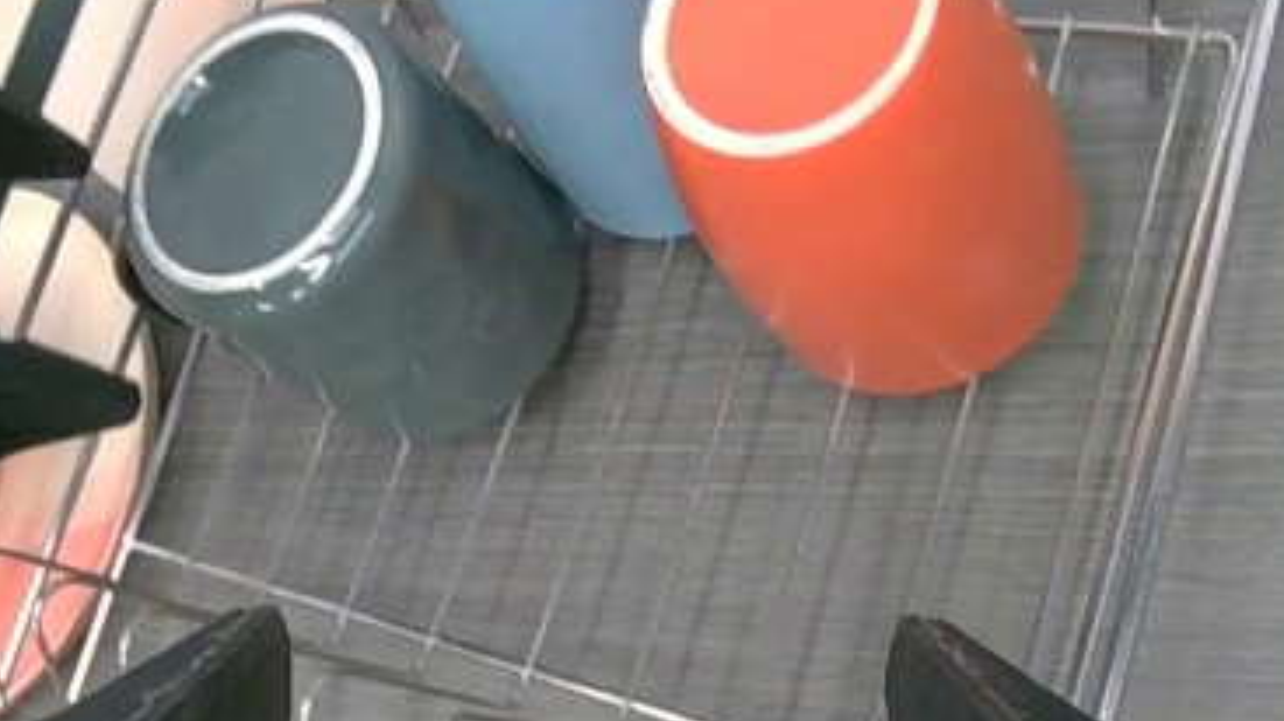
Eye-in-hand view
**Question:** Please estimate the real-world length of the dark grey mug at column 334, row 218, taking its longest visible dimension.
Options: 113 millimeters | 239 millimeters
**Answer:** 113 millimeters

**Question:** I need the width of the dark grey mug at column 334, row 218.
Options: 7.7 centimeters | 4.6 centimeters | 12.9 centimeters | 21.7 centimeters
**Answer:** 7.7 centimeters

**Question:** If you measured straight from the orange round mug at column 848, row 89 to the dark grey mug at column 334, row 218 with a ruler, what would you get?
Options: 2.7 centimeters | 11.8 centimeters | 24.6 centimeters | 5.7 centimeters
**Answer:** 11.8 centimeters

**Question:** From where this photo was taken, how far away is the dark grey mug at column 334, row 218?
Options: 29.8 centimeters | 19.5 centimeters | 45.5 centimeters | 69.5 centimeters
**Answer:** 29.8 centimeters

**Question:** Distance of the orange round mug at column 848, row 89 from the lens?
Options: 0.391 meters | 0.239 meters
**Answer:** 0.239 meters

